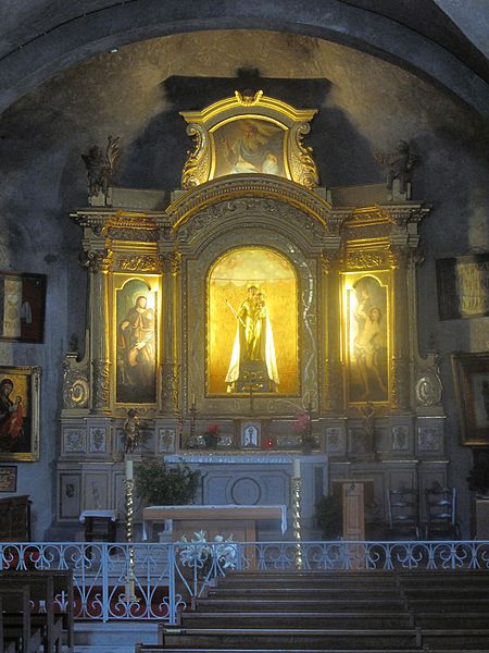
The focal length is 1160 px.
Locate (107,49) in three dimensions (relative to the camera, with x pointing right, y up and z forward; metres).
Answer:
(-1.87, 3.75, 15.80)

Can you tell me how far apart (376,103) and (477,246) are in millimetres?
2744

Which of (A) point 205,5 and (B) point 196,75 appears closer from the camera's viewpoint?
(A) point 205,5

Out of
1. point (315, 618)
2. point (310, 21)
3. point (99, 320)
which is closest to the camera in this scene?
point (315, 618)

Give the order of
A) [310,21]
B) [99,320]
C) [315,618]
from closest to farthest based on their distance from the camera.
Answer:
1. [315,618]
2. [310,21]
3. [99,320]

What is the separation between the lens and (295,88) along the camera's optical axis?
62.6ft

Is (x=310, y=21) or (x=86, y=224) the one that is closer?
(x=310, y=21)

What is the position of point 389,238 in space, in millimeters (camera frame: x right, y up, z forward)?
(2260, 1363, 18141)

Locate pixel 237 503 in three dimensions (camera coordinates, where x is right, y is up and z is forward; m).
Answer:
(-0.11, -2.63, 17.34)

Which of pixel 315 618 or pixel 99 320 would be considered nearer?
pixel 315 618

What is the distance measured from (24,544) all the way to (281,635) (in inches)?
191

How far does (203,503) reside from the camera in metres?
17.4

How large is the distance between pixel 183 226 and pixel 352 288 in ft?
9.45

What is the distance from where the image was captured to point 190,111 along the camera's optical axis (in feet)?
61.3

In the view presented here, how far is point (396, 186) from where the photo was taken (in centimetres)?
1805

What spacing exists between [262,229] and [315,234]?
2.82ft

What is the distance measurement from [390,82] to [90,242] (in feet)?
17.3

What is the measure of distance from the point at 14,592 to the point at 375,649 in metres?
2.80

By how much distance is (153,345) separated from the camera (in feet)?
61.1

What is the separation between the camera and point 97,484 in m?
17.8

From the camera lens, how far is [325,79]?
18.8 meters

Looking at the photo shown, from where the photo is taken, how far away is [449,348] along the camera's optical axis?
59.5 ft

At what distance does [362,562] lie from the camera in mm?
14289
